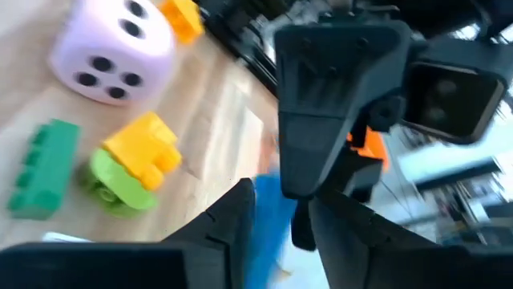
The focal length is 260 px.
How far is it from the fingertips to the yellow block seen at (139,145) (inches)?
6.5
what sideways move puts the gripper in line with the green block seen at (34,203) (inches)?
5.8 to the left
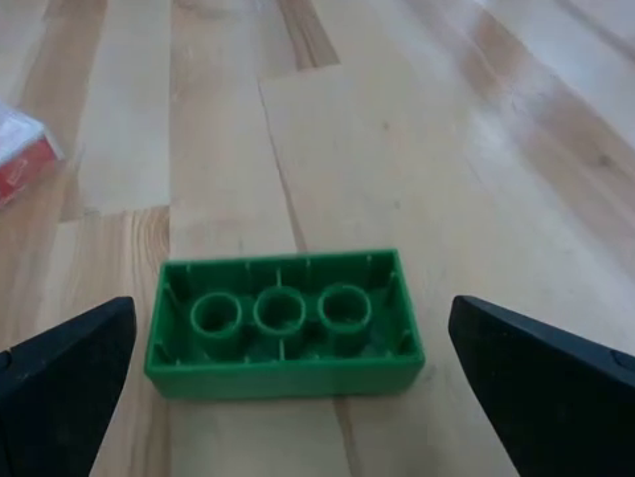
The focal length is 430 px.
what sideways move puts the gripper in line with the green block (inches)?
0.2 to the left
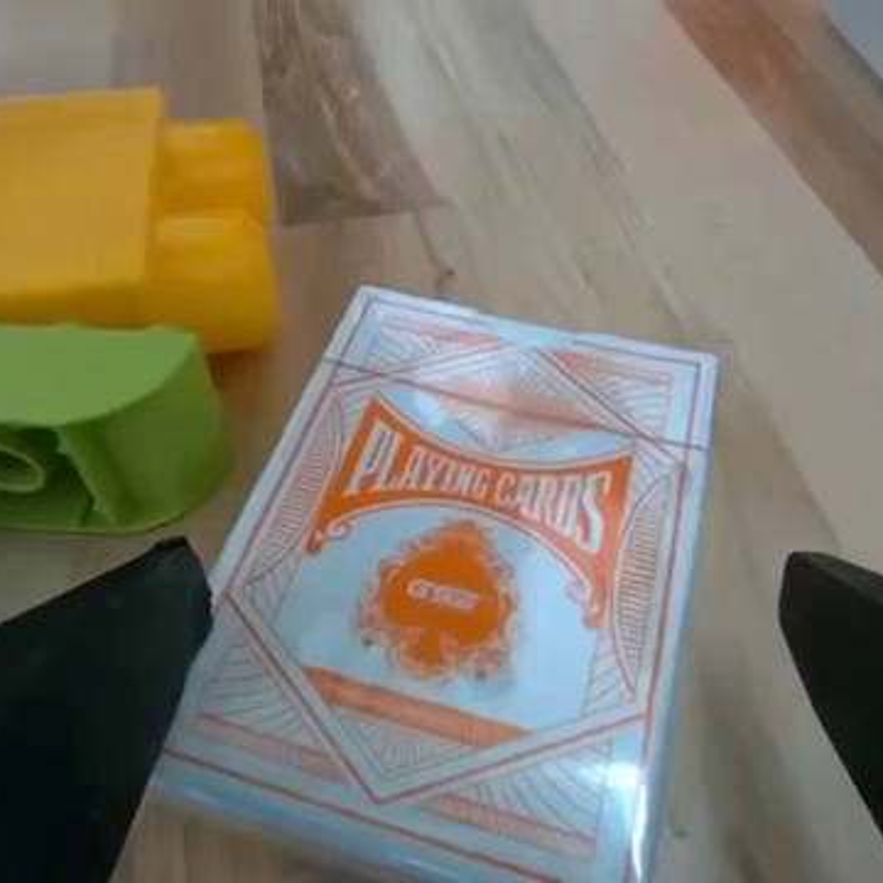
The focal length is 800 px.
what sideways move puts the gripper in line with the yellow block seen at (106,212) (inches)?
2.7 to the left
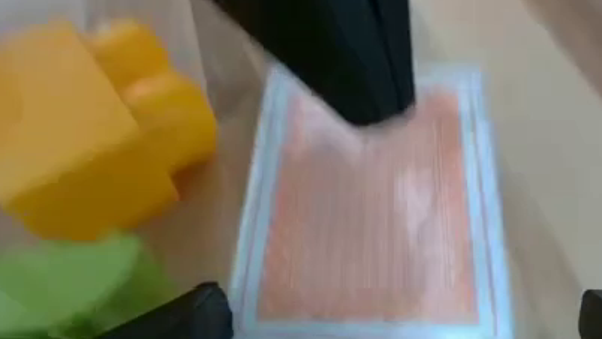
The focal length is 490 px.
what sideways move puts the gripper in line with the yellow block seen at (87,122) (inches)?
3.2 to the left
